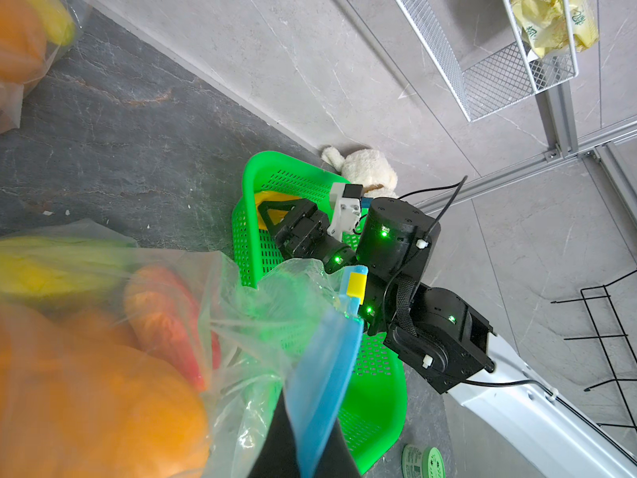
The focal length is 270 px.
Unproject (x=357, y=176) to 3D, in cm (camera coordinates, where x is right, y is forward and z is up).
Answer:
(8.6, 60.6, 13.4)

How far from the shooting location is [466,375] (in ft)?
0.837

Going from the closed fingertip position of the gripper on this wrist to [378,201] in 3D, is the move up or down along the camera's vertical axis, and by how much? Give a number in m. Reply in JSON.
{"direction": "up", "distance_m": 0.081}

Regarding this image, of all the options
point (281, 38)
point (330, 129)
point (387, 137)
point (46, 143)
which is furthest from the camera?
point (387, 137)

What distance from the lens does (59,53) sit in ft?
0.821

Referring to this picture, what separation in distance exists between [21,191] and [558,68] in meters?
0.632

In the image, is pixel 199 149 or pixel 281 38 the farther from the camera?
pixel 281 38

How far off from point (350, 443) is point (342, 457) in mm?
348

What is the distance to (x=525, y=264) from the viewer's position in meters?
0.731

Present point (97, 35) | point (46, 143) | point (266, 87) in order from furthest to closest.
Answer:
1. point (266, 87)
2. point (97, 35)
3. point (46, 143)

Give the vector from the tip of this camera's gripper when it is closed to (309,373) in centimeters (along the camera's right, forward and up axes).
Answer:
(0.2, -1.2, 0.8)

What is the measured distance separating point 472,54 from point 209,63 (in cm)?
45.0

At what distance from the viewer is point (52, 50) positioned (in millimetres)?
233

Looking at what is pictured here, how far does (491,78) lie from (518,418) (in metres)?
0.443

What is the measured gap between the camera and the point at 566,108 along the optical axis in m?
0.554

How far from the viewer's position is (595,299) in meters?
0.635

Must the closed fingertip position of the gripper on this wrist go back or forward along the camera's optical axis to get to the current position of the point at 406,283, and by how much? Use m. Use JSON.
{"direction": "forward", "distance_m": 0.168}

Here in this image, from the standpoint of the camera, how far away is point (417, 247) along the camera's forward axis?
255mm

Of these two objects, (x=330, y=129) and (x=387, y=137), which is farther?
(x=387, y=137)

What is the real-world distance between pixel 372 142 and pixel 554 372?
0.649 meters

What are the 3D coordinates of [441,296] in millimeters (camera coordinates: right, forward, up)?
(120, 273, -53)

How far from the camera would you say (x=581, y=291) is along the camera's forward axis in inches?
25.66

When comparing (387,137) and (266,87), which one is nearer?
(266,87)

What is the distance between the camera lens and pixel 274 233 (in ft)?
1.052

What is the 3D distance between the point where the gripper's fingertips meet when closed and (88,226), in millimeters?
284

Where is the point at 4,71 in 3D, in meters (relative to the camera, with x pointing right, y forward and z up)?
(-0.235, 0.182, 0.117)

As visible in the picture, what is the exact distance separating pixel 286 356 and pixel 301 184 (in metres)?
0.273
